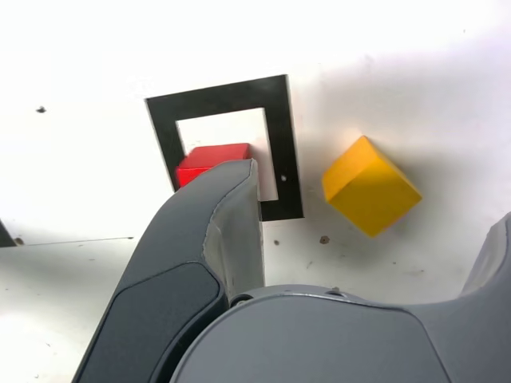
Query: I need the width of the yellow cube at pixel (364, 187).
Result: 54 millimeters.
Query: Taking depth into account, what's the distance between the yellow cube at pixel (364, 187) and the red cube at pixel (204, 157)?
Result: 101 millimeters.
